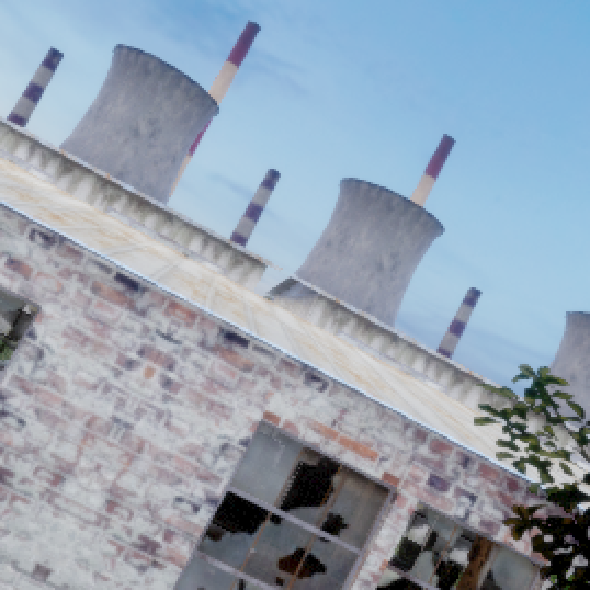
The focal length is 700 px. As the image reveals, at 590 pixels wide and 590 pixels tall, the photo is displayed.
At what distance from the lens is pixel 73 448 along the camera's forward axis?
7233 mm

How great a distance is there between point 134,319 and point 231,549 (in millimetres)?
11916

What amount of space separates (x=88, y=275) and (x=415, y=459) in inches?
159

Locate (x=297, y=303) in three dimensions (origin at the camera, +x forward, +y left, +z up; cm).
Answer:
(3534, -9, -42)

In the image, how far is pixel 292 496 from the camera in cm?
1996

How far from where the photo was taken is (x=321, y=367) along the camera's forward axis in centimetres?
772

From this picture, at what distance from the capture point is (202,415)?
293 inches

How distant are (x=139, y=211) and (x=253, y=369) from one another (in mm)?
22920

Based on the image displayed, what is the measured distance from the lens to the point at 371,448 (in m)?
7.70

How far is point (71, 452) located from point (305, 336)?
4053 millimetres

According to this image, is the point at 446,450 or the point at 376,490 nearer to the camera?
the point at 446,450

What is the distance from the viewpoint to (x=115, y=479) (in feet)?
23.9

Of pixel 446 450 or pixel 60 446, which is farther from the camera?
pixel 446 450

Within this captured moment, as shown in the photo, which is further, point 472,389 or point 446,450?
point 472,389

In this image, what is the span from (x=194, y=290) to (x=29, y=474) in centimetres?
271

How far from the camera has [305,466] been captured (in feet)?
65.7

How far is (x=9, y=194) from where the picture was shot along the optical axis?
316 inches

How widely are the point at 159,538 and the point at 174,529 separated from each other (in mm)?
178

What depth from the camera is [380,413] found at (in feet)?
25.3

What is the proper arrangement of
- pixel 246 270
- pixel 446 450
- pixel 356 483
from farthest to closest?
pixel 246 270, pixel 356 483, pixel 446 450

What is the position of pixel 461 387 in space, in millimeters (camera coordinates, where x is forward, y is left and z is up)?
(31208, -7349, -4049)

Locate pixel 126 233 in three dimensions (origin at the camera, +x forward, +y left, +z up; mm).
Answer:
(11145, 2699, 986)

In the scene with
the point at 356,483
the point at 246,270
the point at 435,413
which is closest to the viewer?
the point at 435,413
